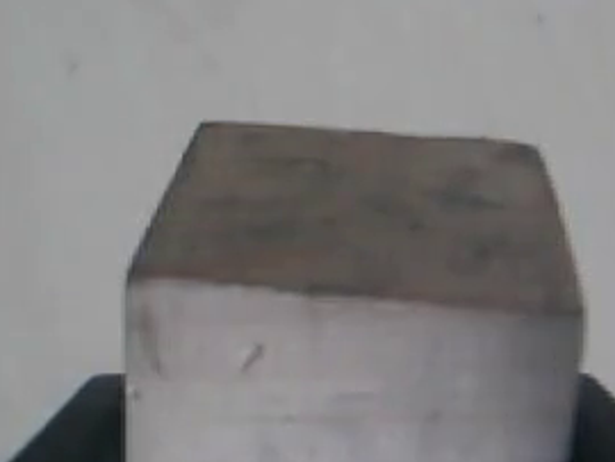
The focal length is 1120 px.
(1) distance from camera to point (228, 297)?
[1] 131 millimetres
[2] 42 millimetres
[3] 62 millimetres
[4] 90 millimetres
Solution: [4] 90 millimetres
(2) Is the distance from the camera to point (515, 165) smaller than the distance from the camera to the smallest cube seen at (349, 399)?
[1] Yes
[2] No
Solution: [2] No
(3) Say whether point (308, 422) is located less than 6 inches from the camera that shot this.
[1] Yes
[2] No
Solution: [1] Yes
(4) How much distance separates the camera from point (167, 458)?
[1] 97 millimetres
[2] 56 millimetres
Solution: [1] 97 millimetres
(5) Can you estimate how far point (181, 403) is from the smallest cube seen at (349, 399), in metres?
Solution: 0.014 metres.
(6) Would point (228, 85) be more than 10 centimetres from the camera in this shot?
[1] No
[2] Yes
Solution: [2] Yes
